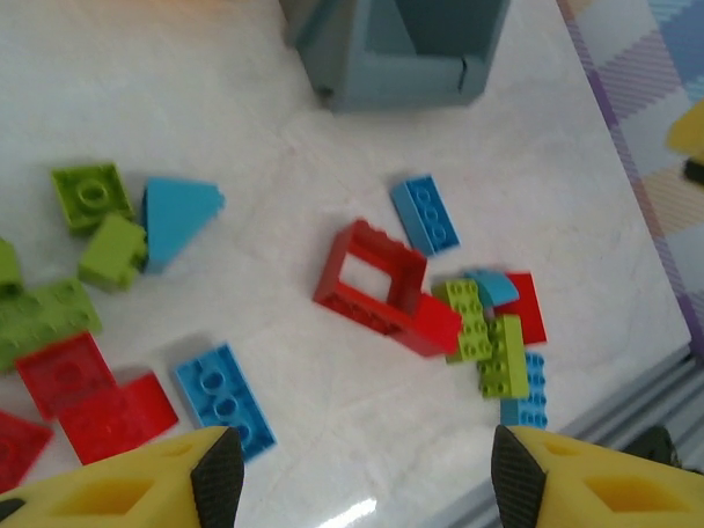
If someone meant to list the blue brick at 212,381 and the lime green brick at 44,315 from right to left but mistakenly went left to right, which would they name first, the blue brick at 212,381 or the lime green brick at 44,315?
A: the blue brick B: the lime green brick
B
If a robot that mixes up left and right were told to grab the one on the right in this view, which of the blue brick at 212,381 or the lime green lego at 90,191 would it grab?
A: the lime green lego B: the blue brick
A
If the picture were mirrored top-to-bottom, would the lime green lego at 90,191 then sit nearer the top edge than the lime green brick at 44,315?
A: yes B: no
B
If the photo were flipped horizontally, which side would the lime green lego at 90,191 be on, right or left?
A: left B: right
B
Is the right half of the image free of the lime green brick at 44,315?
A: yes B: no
A
